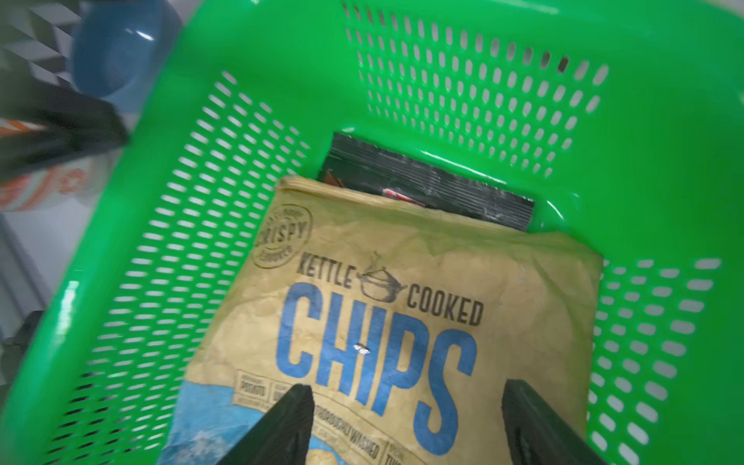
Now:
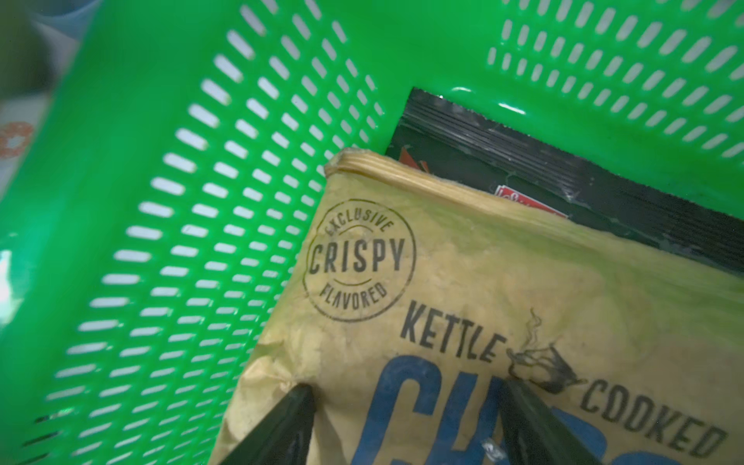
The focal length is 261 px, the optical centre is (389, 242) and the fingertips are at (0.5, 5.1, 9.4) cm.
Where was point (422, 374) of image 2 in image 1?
[309, 293]
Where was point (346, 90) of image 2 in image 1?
[276, 137]
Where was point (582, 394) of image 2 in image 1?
[407, 296]
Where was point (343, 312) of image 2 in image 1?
[268, 264]
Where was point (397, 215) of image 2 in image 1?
[306, 210]
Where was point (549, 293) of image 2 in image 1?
[385, 241]
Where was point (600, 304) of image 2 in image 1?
[415, 243]
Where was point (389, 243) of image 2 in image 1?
[298, 224]
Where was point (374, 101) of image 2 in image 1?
[300, 140]
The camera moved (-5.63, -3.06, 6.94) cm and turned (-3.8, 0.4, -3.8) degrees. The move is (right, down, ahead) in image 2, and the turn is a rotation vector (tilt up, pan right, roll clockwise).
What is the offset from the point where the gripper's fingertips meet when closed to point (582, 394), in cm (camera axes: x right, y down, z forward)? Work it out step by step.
In image 1: (407, 296)
Lens distortion: small
With the camera's turn undone = (407, 296) rotated by (3.8, -0.4, 3.8) degrees = (402, 279)
Disparity in x = 402 - 582 = -180 px
Pixels from centre = 402 - 389 = 13 px
Depth = (focal length * move right - pixels from centre * move ahead) / disparity = (261 * (-5.63) - 13 * 6.94) / (-180) = (-1469.43 - 90.22) / (-180) = -1559.65 / (-180) = 8.7 cm
Right of the camera ~ 6.4 cm
Down from the camera ~ 4.7 cm
Offset = (right, down, depth) - fingertips = (6.4, 4.7, 8.7) - (0.5, 5.1, 9.4) = (5.9, -0.4, -0.7) cm
Is that point where the fingertips would close? no
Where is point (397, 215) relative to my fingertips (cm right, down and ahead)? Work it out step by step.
In image 1: (306, 210)
Lens distortion: small
With the camera's turn undone = (306, 210) rotated by (3.8, -0.4, 3.8) degrees = (306, 187)
Disparity in x = 306 - 397 = -91 px
Pixels from centre = 306 - 389 = -83 px
Depth = (focal length * move right - pixels from centre * move ahead) / disparity = (261 * (-5.63) - (-83) * 6.94) / (-91) = (-1469.43 - (-576.02)) / (-91) = -893.41 / (-91) = 9.8 cm
Right of the camera = (x - centre x) * depth / focal length = (397 - 389) * 9.8 / 261 = 0.3 cm
Down from the camera = (y - centre y) * depth / focal length = (215 - 242) * 9.8 / 261 = -1.0 cm
Offset = (right, down, depth) - fingertips = (0.3, -1.0, 9.8) - (0.5, 5.1, 9.4) = (-0.2, -6.1, 0.4) cm
Is that point where the fingertips would close? no
